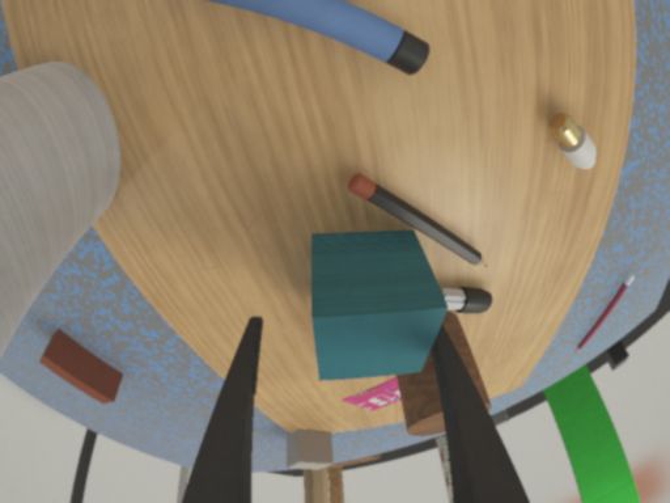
### For the plug located at <467, 300> and the block located at <373, 304>, which is farther from the camera?
The plug.

### Which has the larger distance to the camera, the pencil located at <414, 218> or the card located at <377, 396>?
The card.

### i need the depth for the spot at <618, 118>
9.8 centimeters.

### How far is the block located at <373, 304> located from the plug located at <467, 300>?
8.6 centimeters.

### i need the depth for the spot at <380, 25>
7.3 centimeters.

### For this image, determine the depth of the spot at <647, 159>.
11.3 centimeters.

### What is the depth value of the spot at <357, 139>?
11.2 centimeters.

